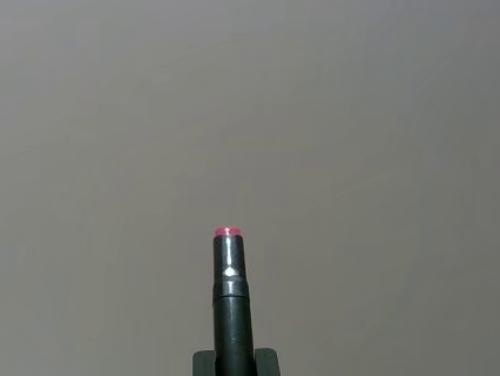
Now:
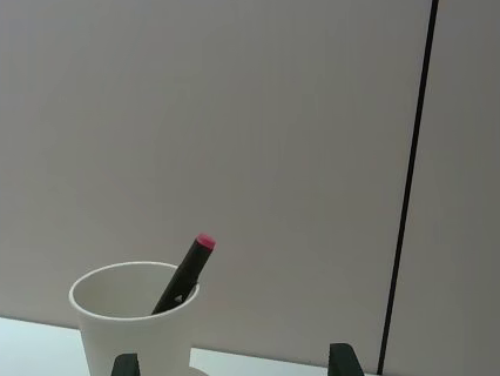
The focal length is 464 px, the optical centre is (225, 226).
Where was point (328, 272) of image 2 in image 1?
out of view
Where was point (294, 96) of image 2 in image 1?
[397, 318]
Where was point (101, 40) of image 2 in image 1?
[176, 196]
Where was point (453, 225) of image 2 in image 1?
out of view
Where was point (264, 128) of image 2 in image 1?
[351, 346]
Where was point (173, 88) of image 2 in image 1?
[248, 270]
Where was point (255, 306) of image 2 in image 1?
out of view
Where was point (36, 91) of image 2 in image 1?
[85, 231]
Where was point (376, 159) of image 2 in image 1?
out of view
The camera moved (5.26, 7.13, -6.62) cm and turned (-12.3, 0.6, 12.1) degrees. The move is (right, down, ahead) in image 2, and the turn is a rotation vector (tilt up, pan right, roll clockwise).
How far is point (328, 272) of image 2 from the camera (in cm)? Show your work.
Same point in image 1: out of view, so can't triangulate
Depth by eye ≈ 39.0 cm
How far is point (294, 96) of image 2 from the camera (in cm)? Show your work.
Same point in image 1: (397, 318)
Lens distortion: small
Without the rotation = (397, 318) rotated by (12.3, -0.6, -12.1) degrees = (395, 181)
Disparity in x = 395 - 294 = 101 px
Pixels from centre = 395 - 225 = 170 px
Depth = (focal length * move right - pixels from centre * move ahead) / disparity = (464 * 5.26 - 170 * (-6.62)) / 101 = (2440.64 - (-1125.4)) / 101 = 3566.04 / 101 = 35.3 cm
